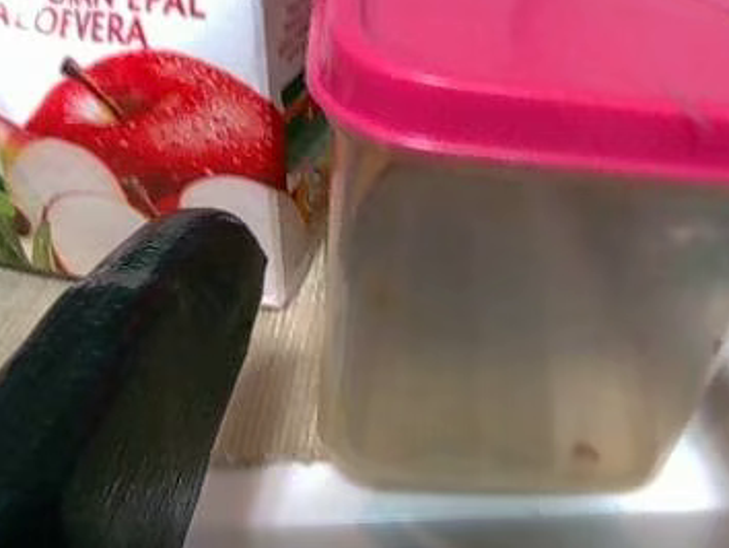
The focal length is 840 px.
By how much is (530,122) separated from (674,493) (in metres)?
0.074

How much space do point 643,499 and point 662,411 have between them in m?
0.018

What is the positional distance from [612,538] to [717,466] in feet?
0.071

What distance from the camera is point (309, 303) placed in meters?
0.164

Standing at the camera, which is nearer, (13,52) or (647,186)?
(647,186)

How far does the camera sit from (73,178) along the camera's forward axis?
0.490 feet

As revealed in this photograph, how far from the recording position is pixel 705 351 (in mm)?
115

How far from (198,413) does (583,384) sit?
5.8 cm

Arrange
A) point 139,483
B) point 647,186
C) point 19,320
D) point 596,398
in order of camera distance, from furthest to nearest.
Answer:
point 19,320, point 596,398, point 647,186, point 139,483

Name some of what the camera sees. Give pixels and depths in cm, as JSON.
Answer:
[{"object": "pink-lidded tub", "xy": [569, 180], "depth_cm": 9.5}]

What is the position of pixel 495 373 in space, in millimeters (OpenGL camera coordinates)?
(18, -14, -118)

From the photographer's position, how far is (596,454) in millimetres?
128

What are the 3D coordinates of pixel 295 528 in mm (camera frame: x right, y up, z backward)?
(-10, -38, -133)

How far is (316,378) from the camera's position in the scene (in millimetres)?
154

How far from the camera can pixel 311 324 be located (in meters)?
0.161

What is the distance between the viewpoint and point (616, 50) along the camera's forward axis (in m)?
0.100

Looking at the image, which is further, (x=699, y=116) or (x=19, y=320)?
(x=19, y=320)

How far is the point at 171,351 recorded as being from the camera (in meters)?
0.078
